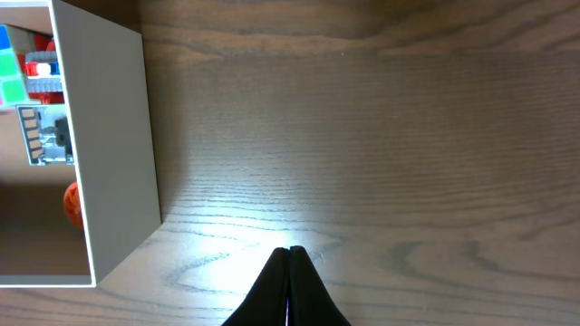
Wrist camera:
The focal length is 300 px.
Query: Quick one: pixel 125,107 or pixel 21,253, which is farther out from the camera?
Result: pixel 21,253
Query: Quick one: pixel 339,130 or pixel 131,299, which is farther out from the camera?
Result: pixel 131,299
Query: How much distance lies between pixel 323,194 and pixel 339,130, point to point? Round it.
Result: 0.06 m
